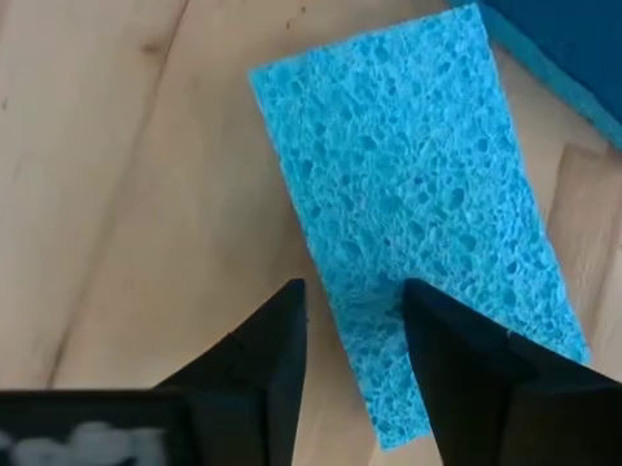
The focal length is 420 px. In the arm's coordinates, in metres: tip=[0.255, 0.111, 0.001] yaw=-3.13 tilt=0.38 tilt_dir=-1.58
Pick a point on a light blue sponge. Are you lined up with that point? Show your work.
Light blue sponge: at (420, 220)
Where the gripper would land: (365, 300)
Error right in the image ≈ 0.014 m
Error up in the image ≈ 0.021 m
Image right, in the arm's axes = (cos(yaw), sin(yaw)) = (cos(-3.13), sin(-3.13)) = (-1.000, -0.012)
Image up, in the arm's axes = (-sin(yaw), cos(yaw)) = (0.012, -1.000)
Move = error right × image right + error up × image up = 0.014 × (-1.000, -0.012) + 0.021 × (0.012, -1.000) = (-0.014, -0.021) m
Target = tip + move = (0.255, 0.111) + (-0.014, -0.021) = (0.241, 0.090) m
Distance to move = √((-0.014)² + (-0.021)²) = 0.025 m
Lined up (within 0.02 m)? 0.025 ≥ 0.02, so no
